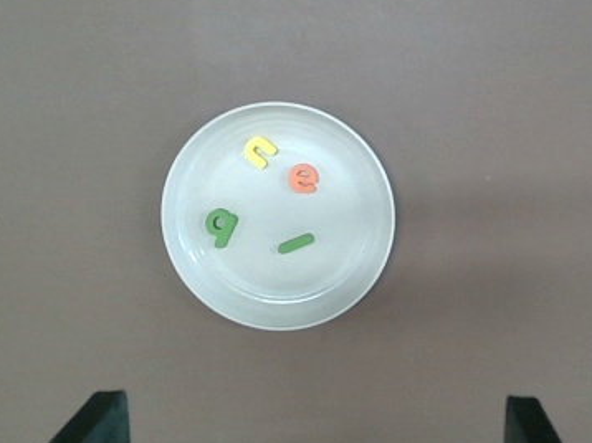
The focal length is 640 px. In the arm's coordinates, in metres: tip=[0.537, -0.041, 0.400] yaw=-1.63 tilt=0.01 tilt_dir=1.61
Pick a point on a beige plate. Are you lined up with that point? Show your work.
Beige plate: pixel (358, 223)
Spot straight below the gripper: (353, 191)
Offset right in the image ≈ 0.004 m
Offset up in the image ≈ -0.029 m
Image right, in the arm's axes = (cos(yaw), sin(yaw)) = (cos(-1.63), sin(-1.63)) = (-0.059, -0.998)
Image up, in the arm's axes = (-sin(yaw), cos(yaw)) = (0.998, -0.059)
Move = offset right · image right + offset up · image up = 0.004 · (-0.059, -0.998) + (-0.029) · (0.998, -0.059) = (-0.029, -0.002) m
New position = tip + move = (0.537, -0.041) + (-0.029, -0.002) = (0.508, -0.043) m
Length of the move = √((-0.029)² + (-0.002)²) = 0.029 m
Lined up (within 0.02 m)? 0.029 ≥ 0.02, so no
